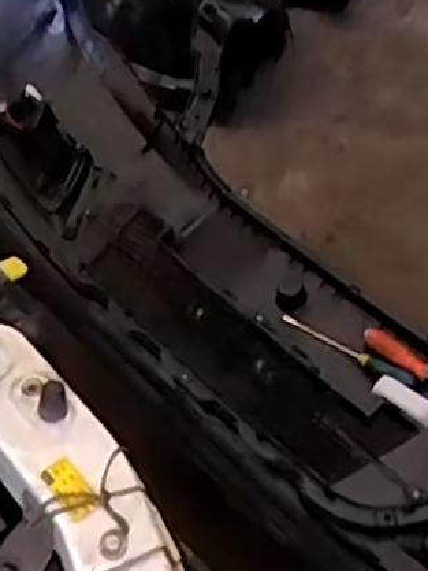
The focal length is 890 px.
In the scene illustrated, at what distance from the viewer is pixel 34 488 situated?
2.273ft

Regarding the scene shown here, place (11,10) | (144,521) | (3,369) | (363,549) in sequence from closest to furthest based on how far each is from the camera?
(144,521), (3,369), (363,549), (11,10)

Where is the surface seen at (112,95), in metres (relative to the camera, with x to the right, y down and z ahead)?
(-0.207, -0.390, 1.807)

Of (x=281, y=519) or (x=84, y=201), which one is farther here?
(x=84, y=201)

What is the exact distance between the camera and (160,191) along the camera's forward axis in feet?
5.567

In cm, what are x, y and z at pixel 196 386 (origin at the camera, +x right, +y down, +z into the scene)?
(-2.8, 16.1, 145.2)

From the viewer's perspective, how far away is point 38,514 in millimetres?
687

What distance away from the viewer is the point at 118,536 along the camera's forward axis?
0.664 m

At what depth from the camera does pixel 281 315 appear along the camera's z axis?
1516 mm

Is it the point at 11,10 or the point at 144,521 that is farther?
the point at 11,10

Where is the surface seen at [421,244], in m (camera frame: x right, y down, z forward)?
(0.489, -0.097, 2.078)

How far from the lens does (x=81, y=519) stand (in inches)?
26.39

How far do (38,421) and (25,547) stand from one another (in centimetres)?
9.4

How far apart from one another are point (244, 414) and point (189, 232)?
39.0cm

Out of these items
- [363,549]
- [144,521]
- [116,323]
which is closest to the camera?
[144,521]

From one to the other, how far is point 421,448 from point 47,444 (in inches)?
28.82

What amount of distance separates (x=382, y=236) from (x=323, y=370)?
0.807 metres

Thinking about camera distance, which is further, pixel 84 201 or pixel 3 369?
pixel 84 201

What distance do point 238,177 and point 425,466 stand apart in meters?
1.137

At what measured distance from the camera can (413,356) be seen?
4.612 feet

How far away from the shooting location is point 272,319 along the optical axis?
151.4cm

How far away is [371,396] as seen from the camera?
4.474 feet

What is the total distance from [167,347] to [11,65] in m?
0.694
